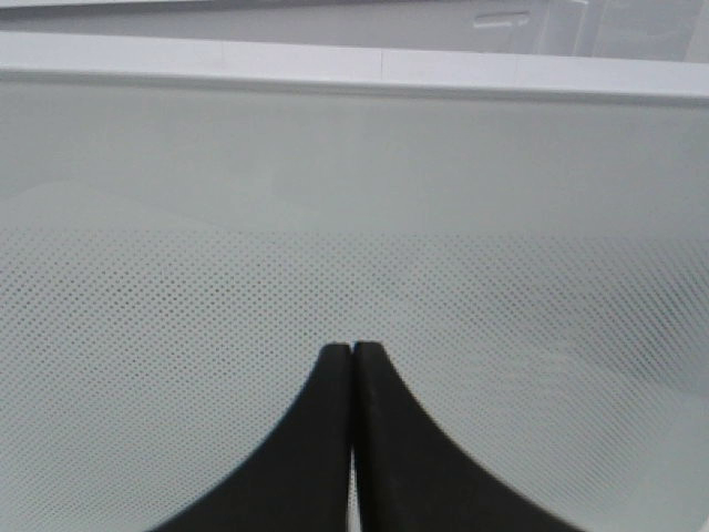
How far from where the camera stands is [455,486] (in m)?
0.07

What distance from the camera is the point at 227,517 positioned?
2.37 inches

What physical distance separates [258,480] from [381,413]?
2.5 centimetres

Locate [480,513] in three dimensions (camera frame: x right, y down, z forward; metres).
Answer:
(0.014, 0.030, 0.060)

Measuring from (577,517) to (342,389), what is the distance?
0.29 meters

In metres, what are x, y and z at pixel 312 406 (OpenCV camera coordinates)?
(-0.006, 0.027, 0.089)

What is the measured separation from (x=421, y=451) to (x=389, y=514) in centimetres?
1.7

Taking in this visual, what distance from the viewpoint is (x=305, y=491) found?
6.6 centimetres

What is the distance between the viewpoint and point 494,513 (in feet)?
0.20

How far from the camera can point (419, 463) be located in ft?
0.24

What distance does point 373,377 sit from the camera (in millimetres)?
100

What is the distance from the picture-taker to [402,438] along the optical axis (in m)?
0.08

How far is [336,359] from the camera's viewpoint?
4.24 inches

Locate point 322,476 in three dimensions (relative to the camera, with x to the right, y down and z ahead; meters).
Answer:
(-0.004, 0.030, 0.070)

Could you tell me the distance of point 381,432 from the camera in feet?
0.27
